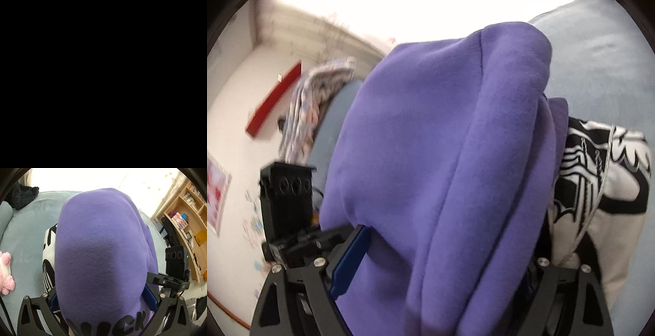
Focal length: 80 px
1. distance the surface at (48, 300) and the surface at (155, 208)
140.4 centimetres
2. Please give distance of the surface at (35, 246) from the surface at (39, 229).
9.4 centimetres
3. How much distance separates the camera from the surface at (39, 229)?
26.4 centimetres
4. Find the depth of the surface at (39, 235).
25.5 centimetres
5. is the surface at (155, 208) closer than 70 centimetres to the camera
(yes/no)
no
